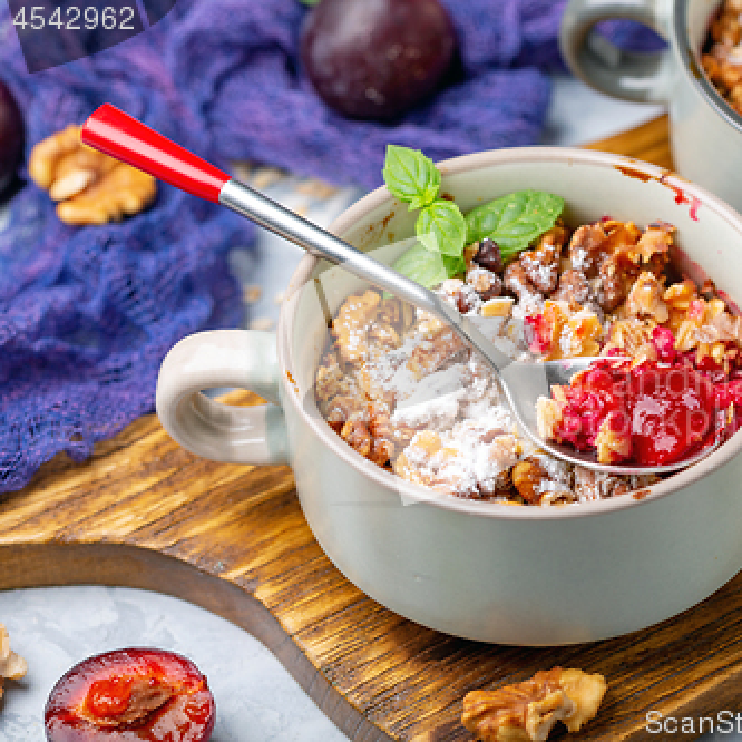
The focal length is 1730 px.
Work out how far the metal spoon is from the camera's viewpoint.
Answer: ~37.2 cm
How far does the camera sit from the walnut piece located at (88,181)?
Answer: ~47.1 cm
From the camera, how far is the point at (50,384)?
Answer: ~43.9 cm
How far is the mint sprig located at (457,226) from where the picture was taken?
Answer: ~39.0 cm
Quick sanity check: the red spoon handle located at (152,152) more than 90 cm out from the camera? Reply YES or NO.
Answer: NO
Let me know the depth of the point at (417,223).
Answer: ~39.2 cm
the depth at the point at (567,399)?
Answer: ~37.1 cm
